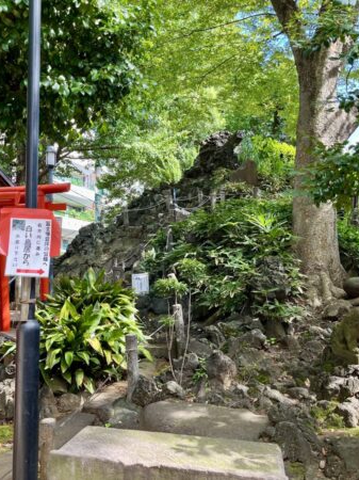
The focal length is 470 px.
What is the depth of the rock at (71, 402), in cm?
664.8
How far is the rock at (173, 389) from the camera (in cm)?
622.7
